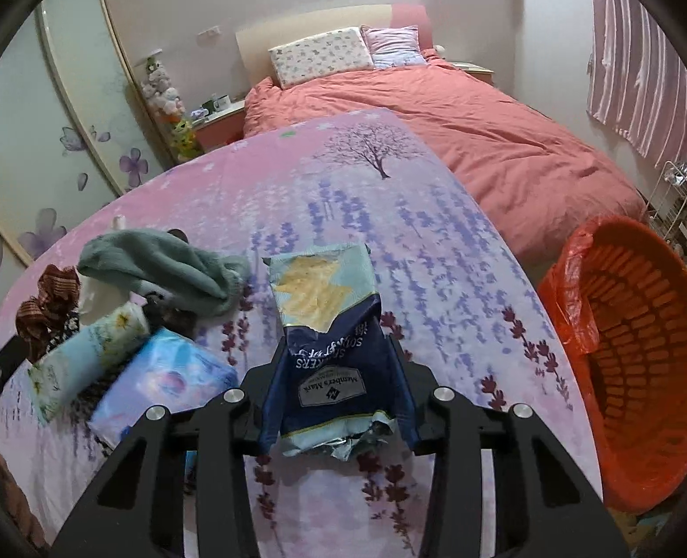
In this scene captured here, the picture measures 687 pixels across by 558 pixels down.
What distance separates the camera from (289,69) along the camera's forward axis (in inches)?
53.90

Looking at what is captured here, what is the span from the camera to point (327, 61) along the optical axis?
1.38 metres

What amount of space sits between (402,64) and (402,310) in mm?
2017

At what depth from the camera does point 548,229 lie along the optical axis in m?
0.48

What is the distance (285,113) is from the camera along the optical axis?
109.2 cm

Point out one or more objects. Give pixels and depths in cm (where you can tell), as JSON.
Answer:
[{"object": "grey-green sock", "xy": [165, 263], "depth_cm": 13.3}, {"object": "blue pack", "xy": [165, 387], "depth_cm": 9.6}, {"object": "lavender-print cover", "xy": [429, 237], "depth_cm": 17.1}, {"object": "coral bed", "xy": [473, 131], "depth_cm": 77.9}, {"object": "red liner", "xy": [627, 343]}, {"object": "floral tissue pack", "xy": [86, 360]}]

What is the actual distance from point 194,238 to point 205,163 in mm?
168

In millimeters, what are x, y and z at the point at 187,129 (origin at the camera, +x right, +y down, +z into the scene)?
(-1138, -1092, 1518)

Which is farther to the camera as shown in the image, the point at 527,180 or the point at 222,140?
the point at 222,140

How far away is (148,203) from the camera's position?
28.3 centimetres

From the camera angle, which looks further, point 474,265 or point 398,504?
point 474,265

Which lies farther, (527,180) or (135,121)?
(135,121)

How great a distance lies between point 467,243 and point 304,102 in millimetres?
1364

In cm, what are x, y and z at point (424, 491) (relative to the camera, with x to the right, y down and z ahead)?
(3.6, 9.3, 8.8)

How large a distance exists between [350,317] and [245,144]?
32.3cm

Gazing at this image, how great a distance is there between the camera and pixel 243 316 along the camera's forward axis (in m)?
0.16

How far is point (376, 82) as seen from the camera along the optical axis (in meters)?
1.26

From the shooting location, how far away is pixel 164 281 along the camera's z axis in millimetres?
134
